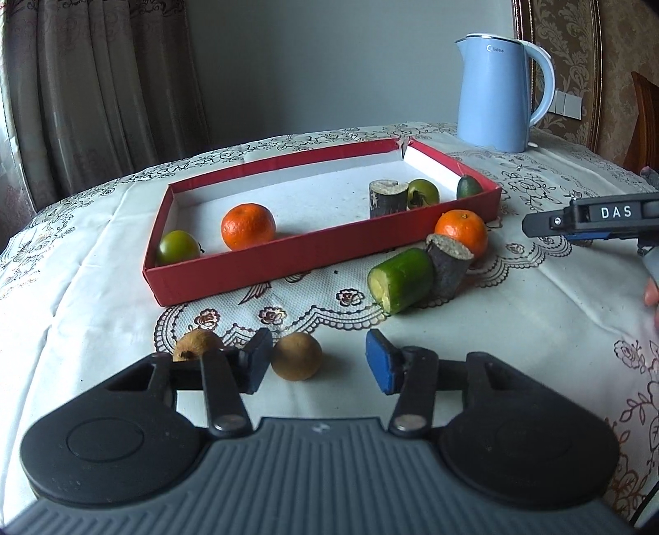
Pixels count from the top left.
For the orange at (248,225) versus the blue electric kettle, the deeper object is the blue electric kettle.
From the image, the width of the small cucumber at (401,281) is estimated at 4.2 cm.
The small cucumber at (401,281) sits 17.1 cm from the camera.
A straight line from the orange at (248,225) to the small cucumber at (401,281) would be 12.3 cm long.
